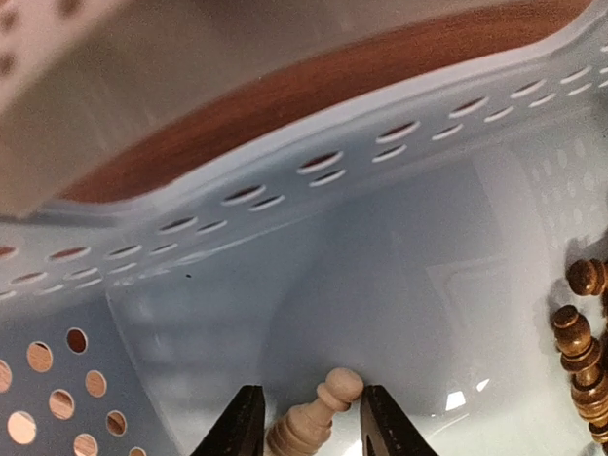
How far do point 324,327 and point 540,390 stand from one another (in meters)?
0.08

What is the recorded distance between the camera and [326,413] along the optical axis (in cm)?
8.6

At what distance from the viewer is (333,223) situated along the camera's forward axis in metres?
0.09

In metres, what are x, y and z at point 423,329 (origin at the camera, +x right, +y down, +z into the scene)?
(0.035, 0.030, 0.089)

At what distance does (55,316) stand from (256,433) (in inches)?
2.68

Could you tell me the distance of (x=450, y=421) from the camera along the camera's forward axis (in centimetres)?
8.8

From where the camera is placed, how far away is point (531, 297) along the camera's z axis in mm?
84

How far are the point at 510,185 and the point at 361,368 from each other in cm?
7.0

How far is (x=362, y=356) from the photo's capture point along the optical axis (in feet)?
0.30

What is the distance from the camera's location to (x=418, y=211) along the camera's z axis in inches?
3.48

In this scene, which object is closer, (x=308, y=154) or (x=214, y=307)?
(x=308, y=154)

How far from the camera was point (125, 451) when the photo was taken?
0.08 m

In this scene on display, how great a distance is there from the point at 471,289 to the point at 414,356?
0.03 m

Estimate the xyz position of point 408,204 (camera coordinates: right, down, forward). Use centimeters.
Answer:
(2.9, -0.7, 8.9)

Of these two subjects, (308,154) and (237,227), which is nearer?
(308,154)

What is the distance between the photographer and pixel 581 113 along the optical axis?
7.8 cm

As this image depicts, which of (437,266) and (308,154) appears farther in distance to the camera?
(437,266)

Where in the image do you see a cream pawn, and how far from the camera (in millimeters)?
[326,409], 86 millimeters
